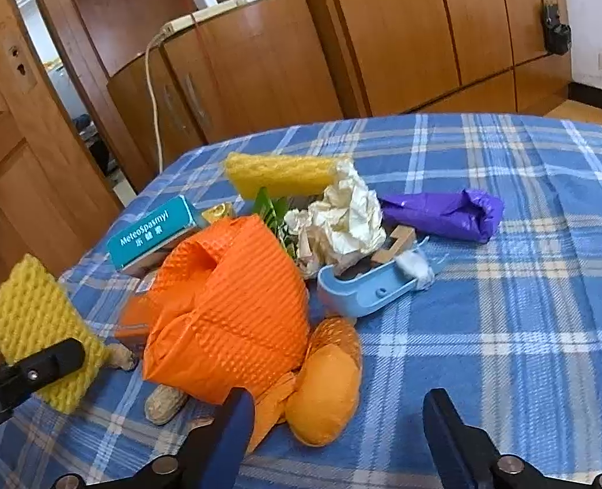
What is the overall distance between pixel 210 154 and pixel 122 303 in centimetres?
26.1

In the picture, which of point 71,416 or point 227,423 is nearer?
point 227,423

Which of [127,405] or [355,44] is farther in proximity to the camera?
[355,44]

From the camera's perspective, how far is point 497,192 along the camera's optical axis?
215 millimetres

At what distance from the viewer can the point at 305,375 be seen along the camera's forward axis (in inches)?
5.00

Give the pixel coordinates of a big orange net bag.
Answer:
[229, 307]

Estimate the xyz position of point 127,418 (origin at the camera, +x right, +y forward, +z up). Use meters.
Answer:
(-0.106, 0.173, -0.096)

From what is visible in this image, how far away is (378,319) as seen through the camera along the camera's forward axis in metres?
0.169

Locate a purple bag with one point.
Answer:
[442,215]

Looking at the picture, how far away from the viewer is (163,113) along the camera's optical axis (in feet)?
2.706

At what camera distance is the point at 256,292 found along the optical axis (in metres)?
0.139

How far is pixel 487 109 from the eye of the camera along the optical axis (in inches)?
43.96

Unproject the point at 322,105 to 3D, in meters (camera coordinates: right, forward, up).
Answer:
(0.046, 0.862, 0.356)

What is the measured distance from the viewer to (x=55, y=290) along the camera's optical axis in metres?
0.177

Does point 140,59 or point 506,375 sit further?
point 140,59

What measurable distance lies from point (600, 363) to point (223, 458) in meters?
0.152

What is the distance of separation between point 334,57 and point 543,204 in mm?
741

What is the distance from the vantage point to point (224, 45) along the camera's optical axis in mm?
706

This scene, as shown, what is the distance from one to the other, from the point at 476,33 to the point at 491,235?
1.146 meters
